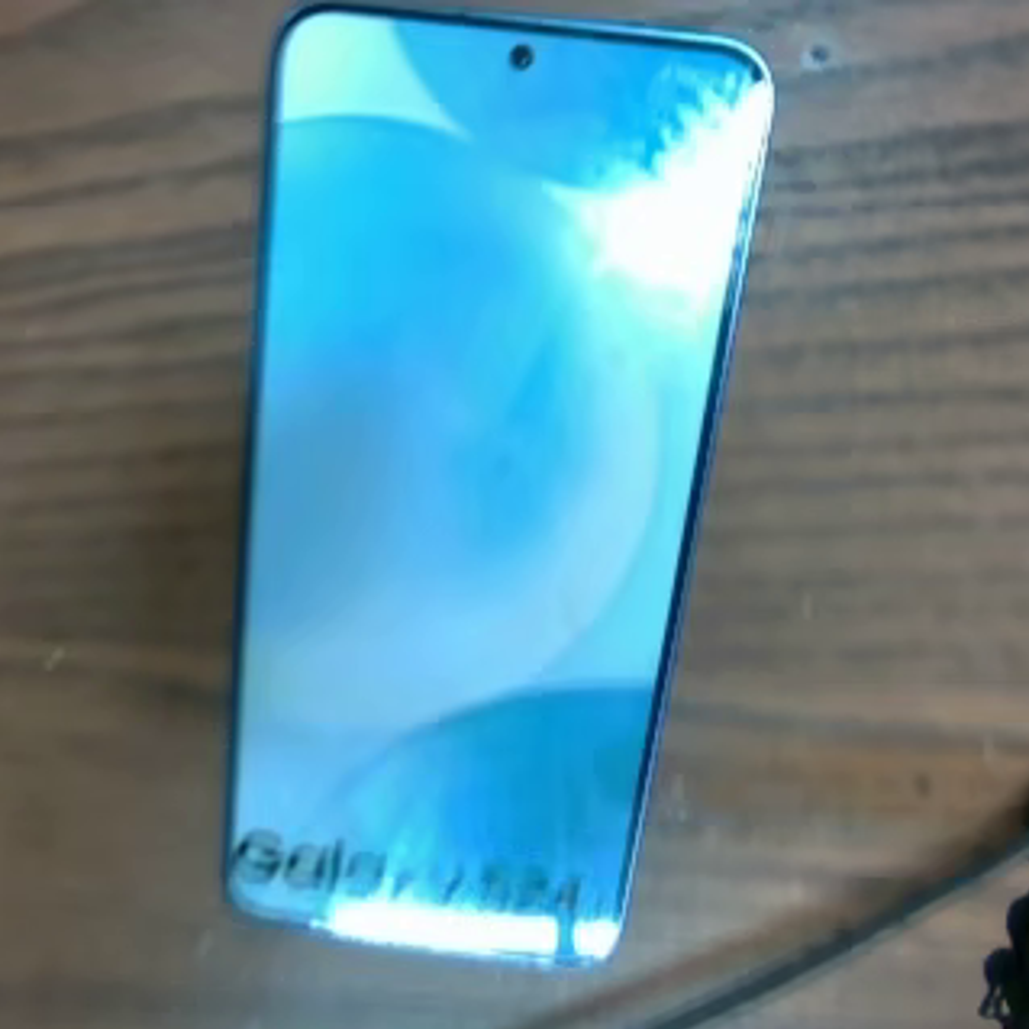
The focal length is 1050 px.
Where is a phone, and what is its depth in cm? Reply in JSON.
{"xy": [514, 159], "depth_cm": 15.6}
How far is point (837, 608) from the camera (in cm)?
18.2
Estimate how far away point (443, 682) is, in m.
0.181
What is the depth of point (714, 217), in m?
0.157
